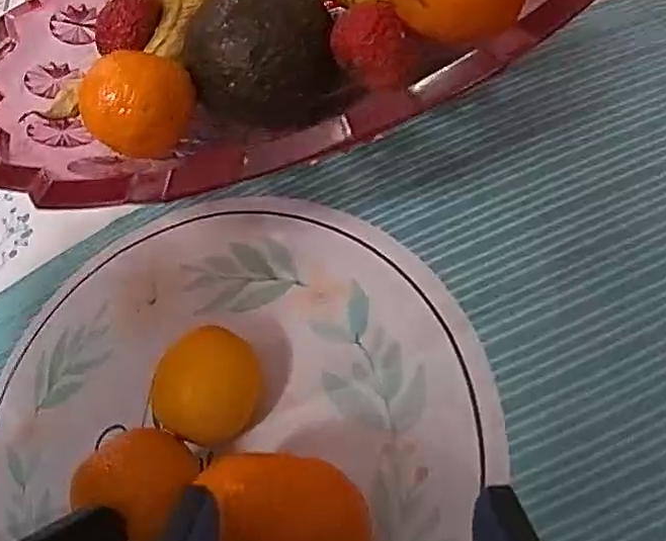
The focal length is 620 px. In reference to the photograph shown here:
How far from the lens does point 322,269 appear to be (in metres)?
0.205

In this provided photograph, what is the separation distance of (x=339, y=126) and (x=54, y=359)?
0.158 meters

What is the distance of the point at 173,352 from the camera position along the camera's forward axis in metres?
0.174

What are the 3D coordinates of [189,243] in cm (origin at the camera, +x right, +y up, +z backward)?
(-5.4, 1.1, -23.0)

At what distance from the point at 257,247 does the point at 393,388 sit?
74 millimetres

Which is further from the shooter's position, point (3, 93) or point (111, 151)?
point (3, 93)

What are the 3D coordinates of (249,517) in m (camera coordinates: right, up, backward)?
(-0.019, -0.055, -0.130)

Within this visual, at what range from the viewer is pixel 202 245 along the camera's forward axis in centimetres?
22.7

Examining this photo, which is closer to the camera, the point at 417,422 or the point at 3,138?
the point at 417,422

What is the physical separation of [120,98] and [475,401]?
0.145 metres

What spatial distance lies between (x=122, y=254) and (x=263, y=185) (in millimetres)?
64

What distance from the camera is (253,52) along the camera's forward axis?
196 millimetres

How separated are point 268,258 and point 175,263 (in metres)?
0.039

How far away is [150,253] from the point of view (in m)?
0.235

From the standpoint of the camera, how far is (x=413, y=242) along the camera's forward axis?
0.199 meters

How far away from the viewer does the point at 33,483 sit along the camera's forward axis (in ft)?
0.661

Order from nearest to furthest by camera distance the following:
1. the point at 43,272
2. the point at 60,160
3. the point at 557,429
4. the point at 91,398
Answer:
1. the point at 557,429
2. the point at 60,160
3. the point at 91,398
4. the point at 43,272

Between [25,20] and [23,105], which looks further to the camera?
[25,20]

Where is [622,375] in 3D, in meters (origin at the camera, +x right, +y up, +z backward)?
(0.080, -0.028, -0.157)

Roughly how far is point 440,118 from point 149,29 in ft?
0.428

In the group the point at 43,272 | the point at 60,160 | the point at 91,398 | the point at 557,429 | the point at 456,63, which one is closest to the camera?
the point at 456,63

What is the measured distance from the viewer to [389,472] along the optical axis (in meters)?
0.165

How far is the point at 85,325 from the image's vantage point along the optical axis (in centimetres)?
22.8
